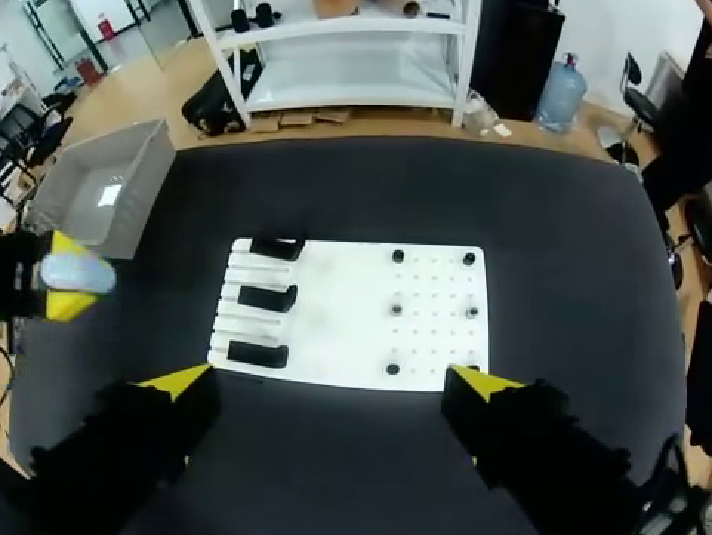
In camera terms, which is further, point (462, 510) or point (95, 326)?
point (95, 326)

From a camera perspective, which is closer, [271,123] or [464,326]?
[464,326]

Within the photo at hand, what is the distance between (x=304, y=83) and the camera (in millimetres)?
1458

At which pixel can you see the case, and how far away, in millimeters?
[80,274], 134 millimeters

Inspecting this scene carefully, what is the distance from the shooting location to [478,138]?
54.40 inches

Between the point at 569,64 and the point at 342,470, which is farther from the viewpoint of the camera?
the point at 569,64

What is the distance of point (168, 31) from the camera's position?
7.022 ft

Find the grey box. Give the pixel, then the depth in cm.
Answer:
(107,184), 46.4 cm

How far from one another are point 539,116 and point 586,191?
1389 millimetres

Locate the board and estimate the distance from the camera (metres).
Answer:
(344, 337), 0.312 metres

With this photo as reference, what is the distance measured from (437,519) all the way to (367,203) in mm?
369

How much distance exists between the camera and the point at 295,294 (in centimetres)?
29.5

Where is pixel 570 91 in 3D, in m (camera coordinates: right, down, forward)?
(1.088, -0.866, 1.103)

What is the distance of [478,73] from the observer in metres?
1.235

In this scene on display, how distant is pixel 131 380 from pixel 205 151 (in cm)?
37.4

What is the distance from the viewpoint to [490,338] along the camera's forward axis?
11.90 inches

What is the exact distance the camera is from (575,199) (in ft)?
1.203

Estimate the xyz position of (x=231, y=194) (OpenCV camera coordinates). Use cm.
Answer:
(-17.3, -10.2, 40.6)

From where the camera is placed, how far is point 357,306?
325 millimetres

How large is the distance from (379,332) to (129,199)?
0.386 meters
